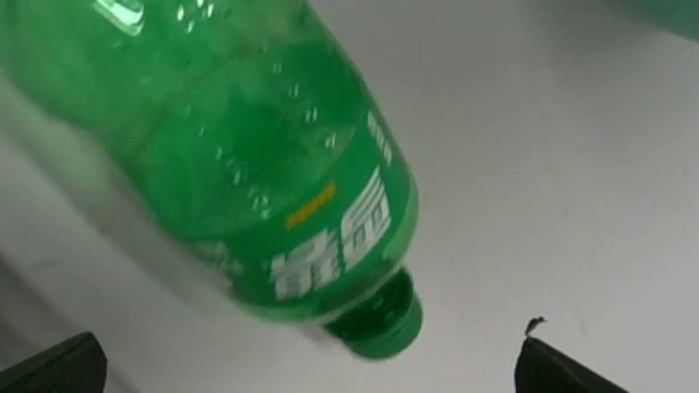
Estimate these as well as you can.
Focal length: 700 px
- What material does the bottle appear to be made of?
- Clear green plastic
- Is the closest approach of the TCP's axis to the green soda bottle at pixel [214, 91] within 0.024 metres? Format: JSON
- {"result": false}
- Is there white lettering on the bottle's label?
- Yes, there is
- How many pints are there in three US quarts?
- Six pints
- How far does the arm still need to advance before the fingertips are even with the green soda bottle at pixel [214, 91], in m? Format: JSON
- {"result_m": 0.029}
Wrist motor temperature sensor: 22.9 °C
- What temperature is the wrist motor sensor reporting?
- The wrist motor sensor reports 22.9 °C.
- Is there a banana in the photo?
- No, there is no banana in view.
